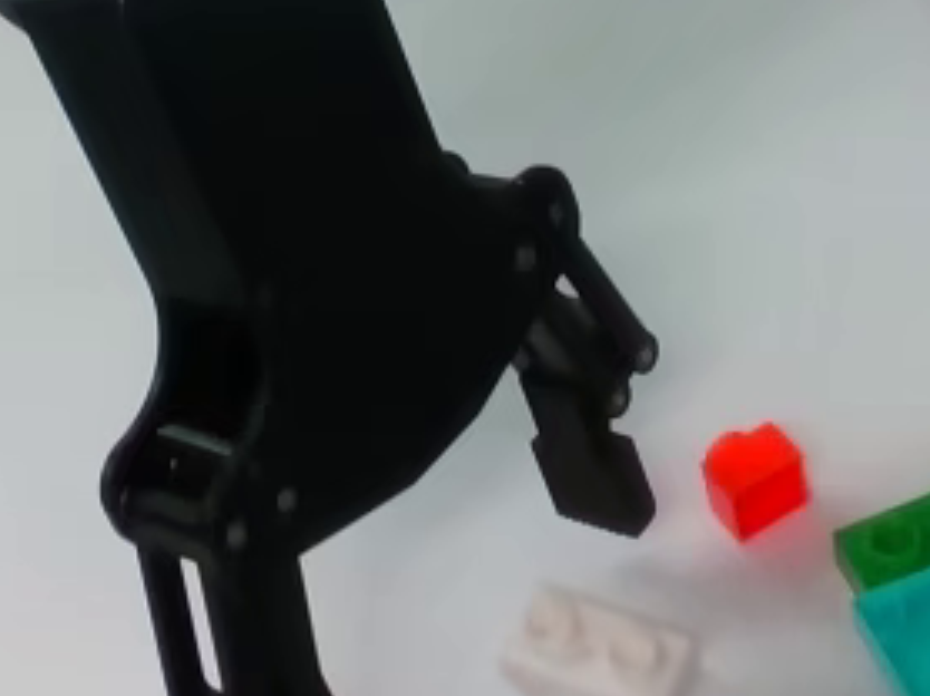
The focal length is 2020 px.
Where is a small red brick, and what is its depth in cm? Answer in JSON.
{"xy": [754, 473], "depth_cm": 36.4}
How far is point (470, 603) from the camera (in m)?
0.377
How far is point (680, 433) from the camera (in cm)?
39.1
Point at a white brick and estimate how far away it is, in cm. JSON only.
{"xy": [603, 654], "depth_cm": 36.2}
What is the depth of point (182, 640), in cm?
29.7
